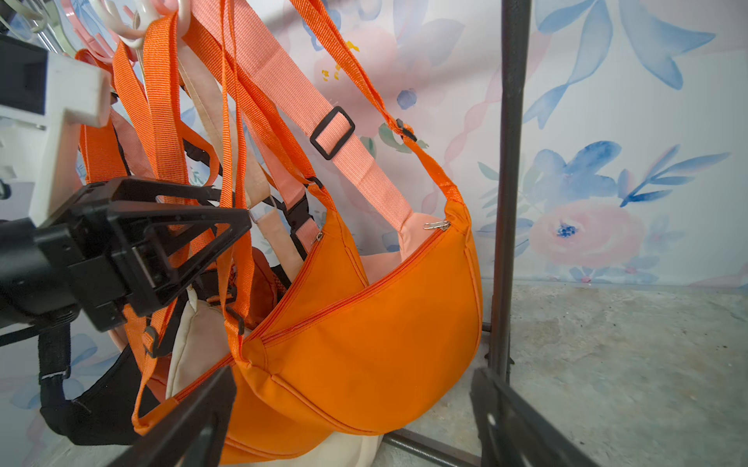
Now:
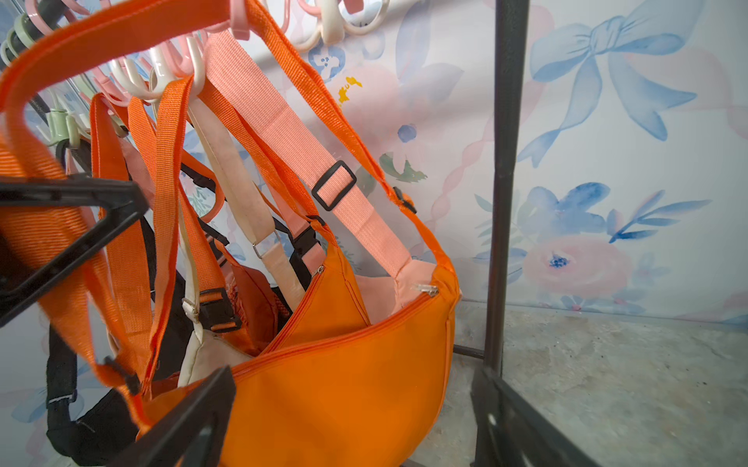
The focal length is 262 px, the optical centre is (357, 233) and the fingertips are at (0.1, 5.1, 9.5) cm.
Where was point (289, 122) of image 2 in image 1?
[283, 64]
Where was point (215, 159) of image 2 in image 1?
[206, 114]
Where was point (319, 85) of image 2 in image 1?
[322, 13]
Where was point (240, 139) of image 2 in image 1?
[231, 90]
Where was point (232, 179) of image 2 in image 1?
[224, 136]
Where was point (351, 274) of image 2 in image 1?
[351, 242]
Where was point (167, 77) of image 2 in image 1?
[150, 14]
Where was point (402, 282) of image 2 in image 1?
[406, 235]
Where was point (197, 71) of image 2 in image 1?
[182, 6]
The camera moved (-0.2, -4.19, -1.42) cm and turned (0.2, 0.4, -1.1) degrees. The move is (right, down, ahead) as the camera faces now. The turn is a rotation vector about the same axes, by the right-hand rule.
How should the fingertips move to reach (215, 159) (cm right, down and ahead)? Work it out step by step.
Match in image 1: (206, 114)
Lens distortion: small
With the camera's turn undone = (206, 114) rotated by (-0.2, -0.4, 1.1) degrees = (206, 112)
Parallax in y = 112 - 159 = -47 px
Pixels from centre = 112 - 233 = -121 px
Depth = (focal length × move down - pixels from centre × move ahead) / parallax = (262 × (-4.19) - (-121) × (-1.42)) / (-47) = (-1097.78 - 171.82) / (-47) = -1269.6 / (-47) = 27.0 cm
Right of the camera ≈ -14.6 cm
Down from the camera ≈ -7.2 cm
Offset = (right, down, depth) - fingertips = (-14.6, -7.2, 27.0) - (0.1, 5.1, 9.5) = (-14.7, -12.3, 17.5) cm
Between the fingers? no
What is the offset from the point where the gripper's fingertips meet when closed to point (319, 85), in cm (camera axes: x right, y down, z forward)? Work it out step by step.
Match in image 1: (322, 13)
Lens distortion: small
With the camera's turn undone = (322, 13) rotated by (-0.2, -0.4, 1.1) degrees = (324, 14)
Parallax in y = 14 - 85 = -71 px
Pixels from centre = 14 - 233 = -219 px
Depth = (focal length × move down - pixels from centre × move ahead) / parallax = (262 × (-4.19) - (-219) × (-1.42)) / (-71) = (-1097.78 - 310.98) / (-71) = -1408.76 / (-71) = 19.8 cm
Right of the camera ≈ -2.9 cm
Down from the camera ≈ -10.4 cm
Offset = (right, down, depth) - fingertips = (-2.9, -10.4, 19.8) - (0.1, 5.1, 9.5) = (-3.0, -15.5, 10.3) cm
Between the fingers? no
